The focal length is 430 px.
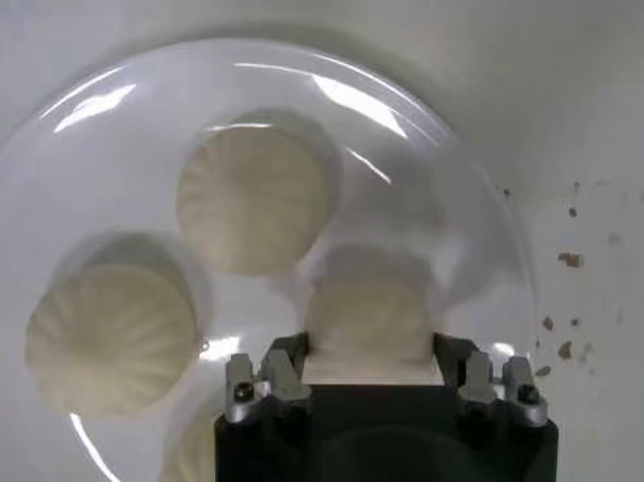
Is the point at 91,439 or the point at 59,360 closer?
the point at 59,360

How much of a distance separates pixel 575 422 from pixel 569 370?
0.107 feet

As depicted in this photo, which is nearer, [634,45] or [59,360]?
[59,360]

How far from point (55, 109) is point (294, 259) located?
5.79 inches

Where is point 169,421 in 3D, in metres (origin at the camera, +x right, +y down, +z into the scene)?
(-0.092, 0.110, 0.267)

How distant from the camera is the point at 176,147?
244mm

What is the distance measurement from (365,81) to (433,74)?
0.047 m

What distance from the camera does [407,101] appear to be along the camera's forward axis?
9.47 inches

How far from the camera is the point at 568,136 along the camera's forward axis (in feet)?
0.832

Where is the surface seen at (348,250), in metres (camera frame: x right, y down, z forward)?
(0.016, 0.006, 0.251)

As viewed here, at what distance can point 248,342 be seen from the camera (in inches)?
9.96

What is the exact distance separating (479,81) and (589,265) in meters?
0.132

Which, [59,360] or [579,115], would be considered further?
[579,115]

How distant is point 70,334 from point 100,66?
0.501 ft

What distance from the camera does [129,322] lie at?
23.0 cm

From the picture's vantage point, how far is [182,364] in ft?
0.784

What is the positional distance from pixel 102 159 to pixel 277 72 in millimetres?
106

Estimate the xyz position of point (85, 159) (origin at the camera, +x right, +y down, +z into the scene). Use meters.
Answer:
(-0.127, -0.044, 0.240)

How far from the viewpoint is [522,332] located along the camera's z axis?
23.9 cm

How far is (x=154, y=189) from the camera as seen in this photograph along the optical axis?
0.814 feet

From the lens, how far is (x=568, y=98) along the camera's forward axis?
9.99 inches
